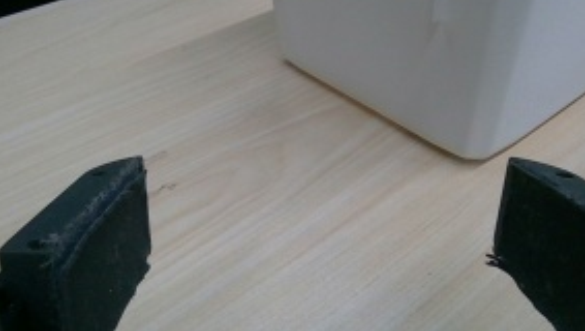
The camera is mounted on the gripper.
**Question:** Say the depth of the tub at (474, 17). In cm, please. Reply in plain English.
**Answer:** About 18.4 cm from the camera.

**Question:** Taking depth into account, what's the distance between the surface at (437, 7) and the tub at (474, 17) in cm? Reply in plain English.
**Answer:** The distance is about 1.8 cm.

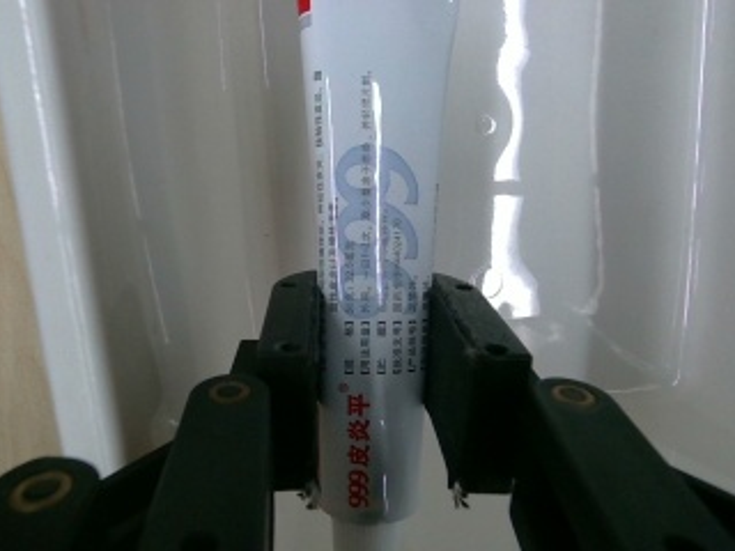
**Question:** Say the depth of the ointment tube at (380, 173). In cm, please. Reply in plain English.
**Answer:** About 8.5 cm from the camera.

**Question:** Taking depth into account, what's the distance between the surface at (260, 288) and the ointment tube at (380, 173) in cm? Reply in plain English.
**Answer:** The distance is about 11.4 cm.

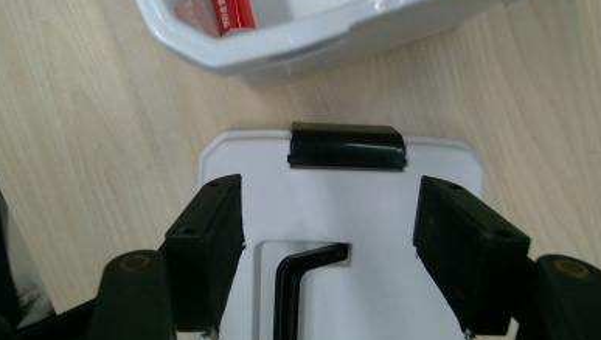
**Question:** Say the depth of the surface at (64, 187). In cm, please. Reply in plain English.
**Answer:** About 21.7 cm from the camera.

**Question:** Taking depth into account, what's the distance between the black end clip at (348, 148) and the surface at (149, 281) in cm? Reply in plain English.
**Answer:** The distance is about 15.1 cm.

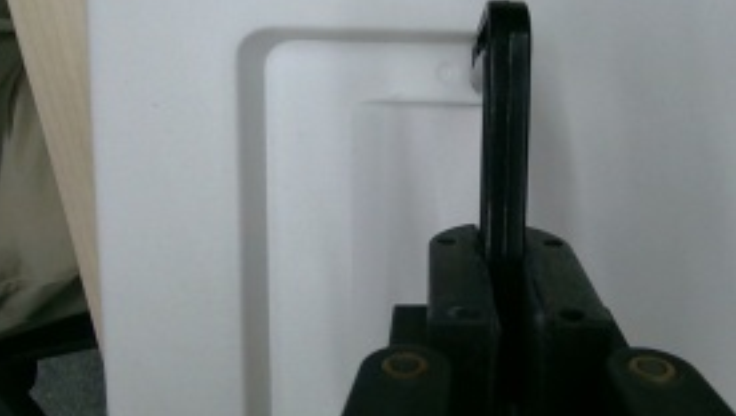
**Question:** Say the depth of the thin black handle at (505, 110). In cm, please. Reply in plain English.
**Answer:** About 8.9 cm from the camera.

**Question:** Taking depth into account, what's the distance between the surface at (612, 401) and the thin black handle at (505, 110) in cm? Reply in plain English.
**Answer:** The distance is about 4.6 cm.

